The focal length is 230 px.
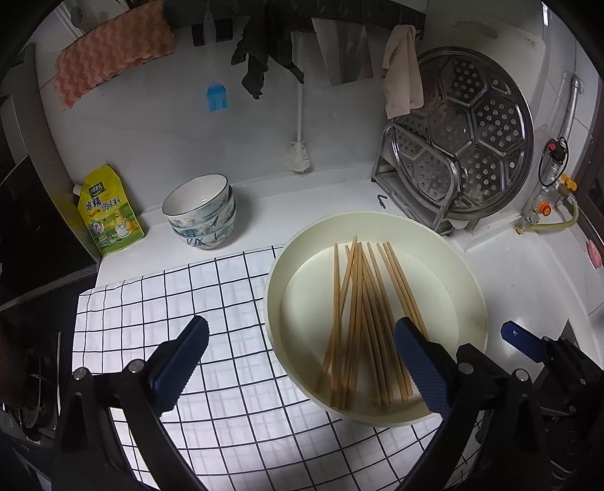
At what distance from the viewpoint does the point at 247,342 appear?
293 millimetres

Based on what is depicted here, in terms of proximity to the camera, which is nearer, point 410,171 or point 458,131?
point 458,131

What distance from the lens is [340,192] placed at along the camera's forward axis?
0.505 metres

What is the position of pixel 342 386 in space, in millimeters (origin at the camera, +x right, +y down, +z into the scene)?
(48, 155, 234)

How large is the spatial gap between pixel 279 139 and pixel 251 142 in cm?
5.4

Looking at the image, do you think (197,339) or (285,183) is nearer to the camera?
(197,339)

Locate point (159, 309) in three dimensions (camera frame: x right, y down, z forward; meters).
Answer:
(-0.226, 0.090, 0.311)

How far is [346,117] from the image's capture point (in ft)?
1.344

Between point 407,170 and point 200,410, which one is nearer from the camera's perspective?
point 200,410

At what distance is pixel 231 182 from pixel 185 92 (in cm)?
21.0

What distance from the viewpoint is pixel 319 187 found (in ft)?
1.685

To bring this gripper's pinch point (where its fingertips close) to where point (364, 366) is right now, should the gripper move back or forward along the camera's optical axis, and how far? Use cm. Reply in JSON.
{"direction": "forward", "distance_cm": 11.9}

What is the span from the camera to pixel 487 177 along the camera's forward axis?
0.846ft

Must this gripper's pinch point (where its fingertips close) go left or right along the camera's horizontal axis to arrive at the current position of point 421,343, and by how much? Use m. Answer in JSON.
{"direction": "right", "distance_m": 0.052}

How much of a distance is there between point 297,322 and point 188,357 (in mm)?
214

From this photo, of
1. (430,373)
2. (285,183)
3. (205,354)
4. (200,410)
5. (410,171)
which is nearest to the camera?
(430,373)

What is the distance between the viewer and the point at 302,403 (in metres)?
0.243

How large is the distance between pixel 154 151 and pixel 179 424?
1.450ft

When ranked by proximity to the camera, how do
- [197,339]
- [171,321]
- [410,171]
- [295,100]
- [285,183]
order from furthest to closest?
[285,183] → [410,171] → [295,100] → [171,321] → [197,339]

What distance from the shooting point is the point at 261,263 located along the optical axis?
36.3 centimetres

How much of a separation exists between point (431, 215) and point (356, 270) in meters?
0.210

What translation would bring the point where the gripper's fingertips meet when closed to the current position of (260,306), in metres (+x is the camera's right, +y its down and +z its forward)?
(-0.059, 0.043, 0.197)

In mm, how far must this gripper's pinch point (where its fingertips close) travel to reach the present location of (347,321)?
179

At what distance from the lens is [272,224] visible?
43.8cm

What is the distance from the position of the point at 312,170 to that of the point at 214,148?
21.4cm

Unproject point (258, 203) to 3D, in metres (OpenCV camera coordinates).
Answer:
(-0.089, -0.104, 0.475)

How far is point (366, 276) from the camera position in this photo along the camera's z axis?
330 mm
